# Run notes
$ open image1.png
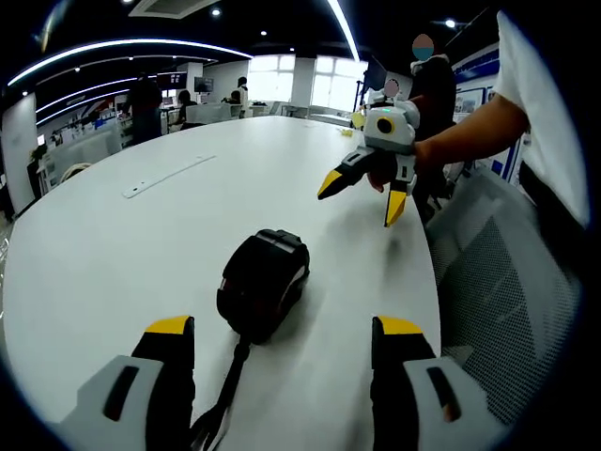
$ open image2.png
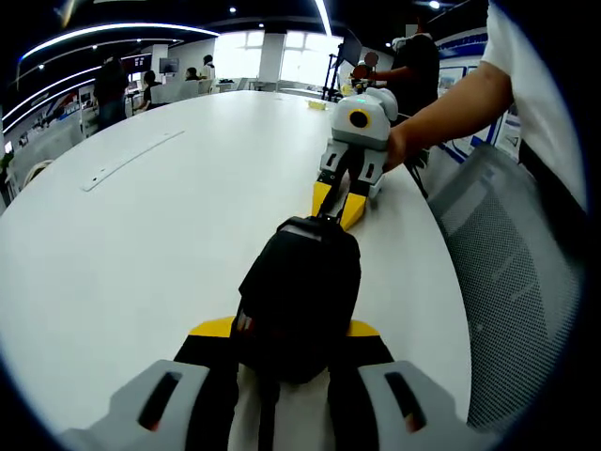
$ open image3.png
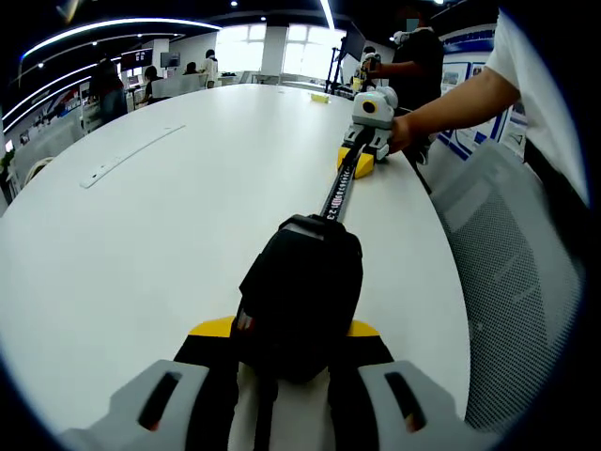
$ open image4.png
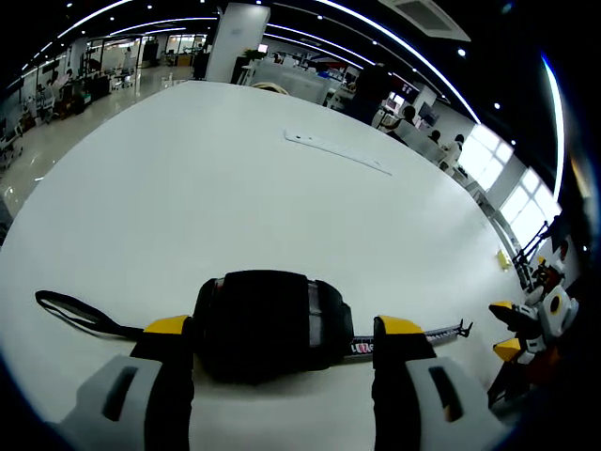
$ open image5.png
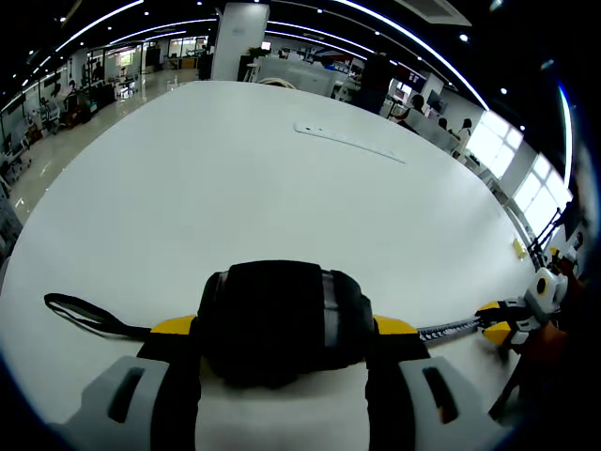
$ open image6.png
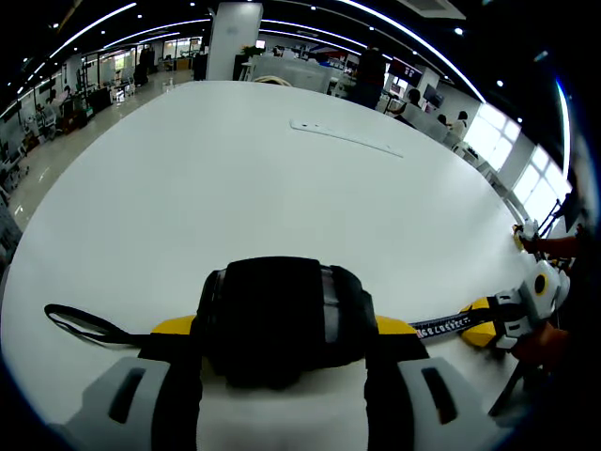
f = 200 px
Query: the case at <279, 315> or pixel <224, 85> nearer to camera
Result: The case at <279, 315>
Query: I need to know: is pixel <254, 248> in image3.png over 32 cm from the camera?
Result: No
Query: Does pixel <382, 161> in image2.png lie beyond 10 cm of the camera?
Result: Yes
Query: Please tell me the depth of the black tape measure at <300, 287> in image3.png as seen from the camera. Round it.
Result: Approx. 7 cm
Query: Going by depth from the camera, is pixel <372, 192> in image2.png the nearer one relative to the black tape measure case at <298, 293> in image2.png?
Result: No
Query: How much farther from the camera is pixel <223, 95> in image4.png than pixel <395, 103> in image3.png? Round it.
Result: 25 cm
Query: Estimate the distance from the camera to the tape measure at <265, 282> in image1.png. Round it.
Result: Approx. 12 cm
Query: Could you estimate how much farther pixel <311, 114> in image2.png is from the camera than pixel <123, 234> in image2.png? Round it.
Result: Approx. 60 cm
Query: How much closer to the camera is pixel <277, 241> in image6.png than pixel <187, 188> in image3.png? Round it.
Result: 4 cm
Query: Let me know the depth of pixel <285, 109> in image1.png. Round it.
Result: Approx. 494 cm
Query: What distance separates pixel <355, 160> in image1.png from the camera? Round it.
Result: Approx. 27 cm
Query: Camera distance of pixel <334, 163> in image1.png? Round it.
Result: Approx. 60 cm
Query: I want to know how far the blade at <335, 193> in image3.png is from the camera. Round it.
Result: Approx. 24 cm
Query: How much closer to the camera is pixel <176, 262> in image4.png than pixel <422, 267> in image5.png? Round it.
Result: 6 cm
